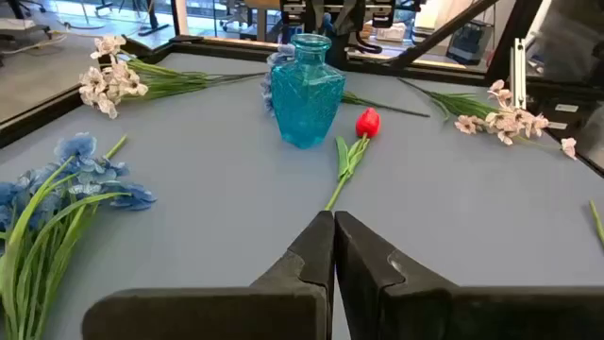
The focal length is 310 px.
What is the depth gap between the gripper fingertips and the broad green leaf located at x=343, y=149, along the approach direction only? around 0.275 m
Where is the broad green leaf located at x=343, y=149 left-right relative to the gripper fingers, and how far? 0.036 m right
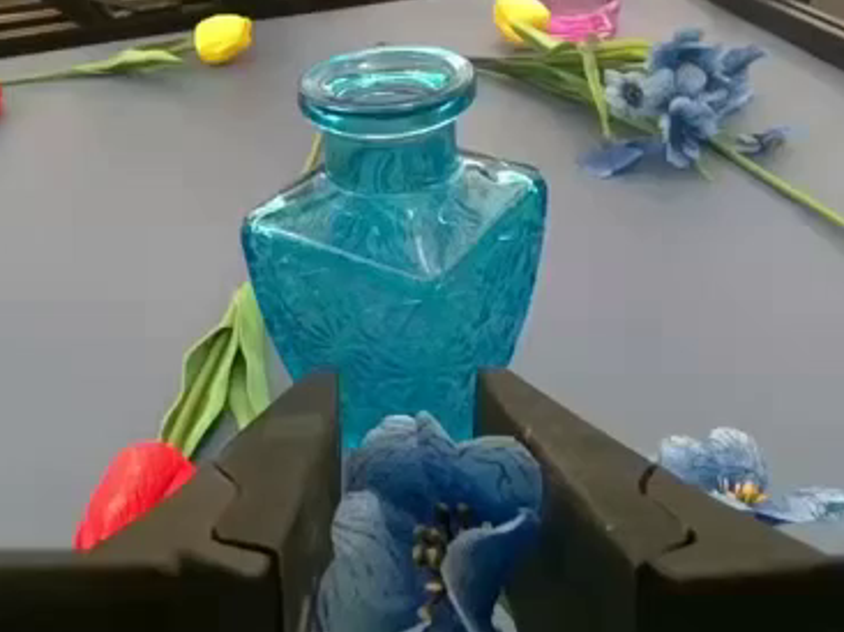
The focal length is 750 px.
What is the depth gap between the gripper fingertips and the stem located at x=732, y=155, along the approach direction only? around 0.294 m
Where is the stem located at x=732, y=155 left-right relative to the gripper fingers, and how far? 0.195 m right
